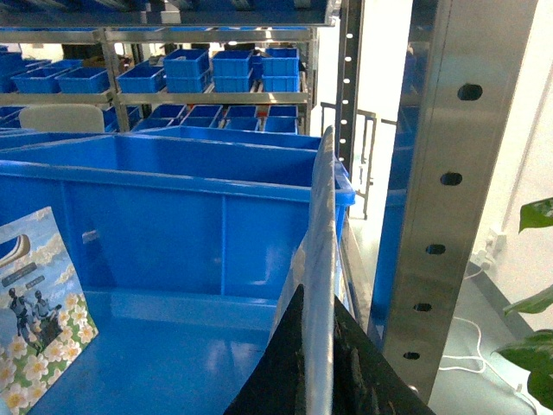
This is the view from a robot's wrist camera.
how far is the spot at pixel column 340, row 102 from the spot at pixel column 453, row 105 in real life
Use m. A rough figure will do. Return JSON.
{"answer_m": 0.67}
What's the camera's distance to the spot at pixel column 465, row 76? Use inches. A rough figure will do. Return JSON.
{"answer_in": 7}
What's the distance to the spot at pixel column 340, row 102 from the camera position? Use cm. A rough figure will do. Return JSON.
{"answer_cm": 82}
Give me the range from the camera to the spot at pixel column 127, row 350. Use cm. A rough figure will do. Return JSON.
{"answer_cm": 38}
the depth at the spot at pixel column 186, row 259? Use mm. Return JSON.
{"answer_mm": 425}
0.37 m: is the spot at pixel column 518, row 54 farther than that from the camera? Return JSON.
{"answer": false}
